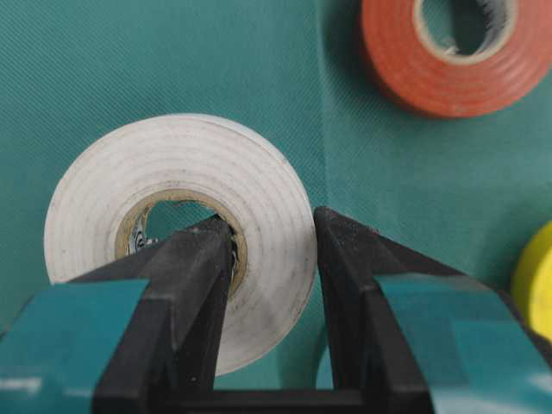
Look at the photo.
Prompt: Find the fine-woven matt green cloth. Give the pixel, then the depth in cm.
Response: (172, 69), 22.7cm

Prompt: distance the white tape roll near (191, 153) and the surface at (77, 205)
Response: Roughly 3.1cm.

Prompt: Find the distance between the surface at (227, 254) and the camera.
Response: I'd say 13.6cm.

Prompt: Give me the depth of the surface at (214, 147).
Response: It's 13.6cm away.

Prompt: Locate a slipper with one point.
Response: I can't see the slipper here.

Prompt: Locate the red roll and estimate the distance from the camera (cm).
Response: (448, 82), 21.0cm

